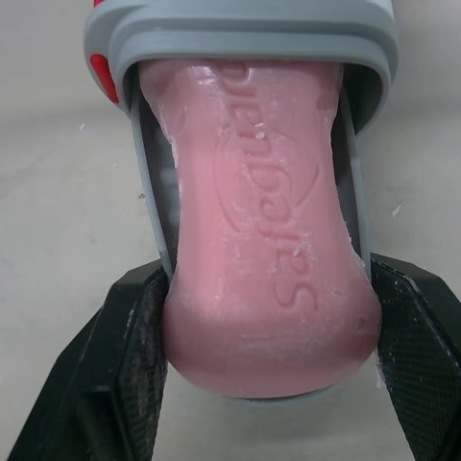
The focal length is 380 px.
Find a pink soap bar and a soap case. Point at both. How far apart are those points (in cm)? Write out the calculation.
Pink soap bar: at (271, 314), depth ≈ 7.2 cm
Soap case: at (351, 33), depth ≈ 7.4 cm
Offset in the image plane ≈ 5.7 cm
Depth offset = 7.4 − 7.2 = 0.2 cm
Distance = √(offset in the image plane² + depth offset²) = √(5.7² + 0.2²) = 5.7 cm
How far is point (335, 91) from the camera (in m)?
0.082
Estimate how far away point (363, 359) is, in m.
0.079
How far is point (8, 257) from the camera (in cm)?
12.8
